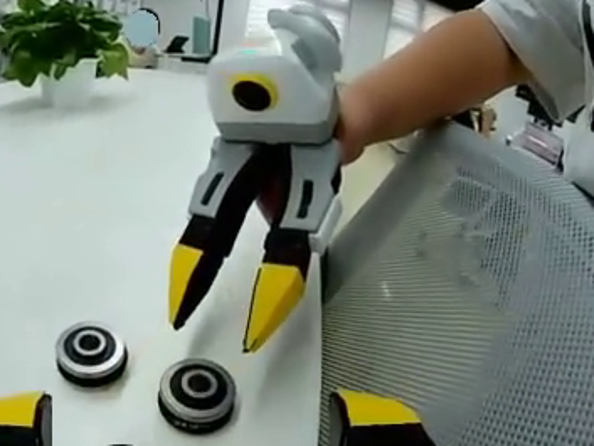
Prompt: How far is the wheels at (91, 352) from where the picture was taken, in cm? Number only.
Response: 16.3

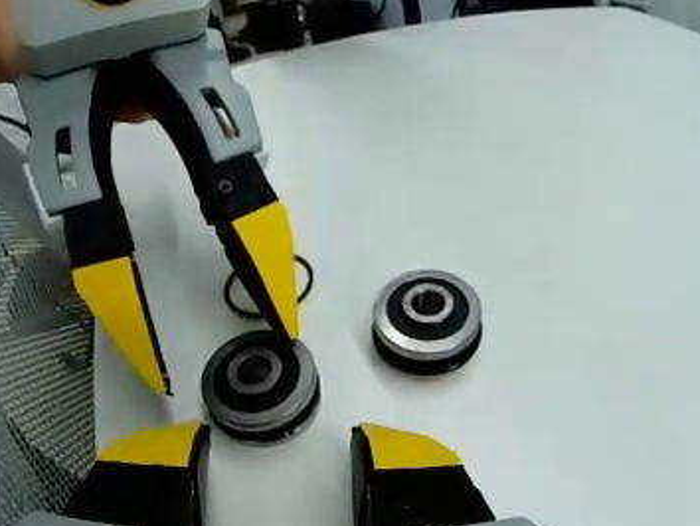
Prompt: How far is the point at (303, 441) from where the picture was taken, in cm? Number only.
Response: 14.1

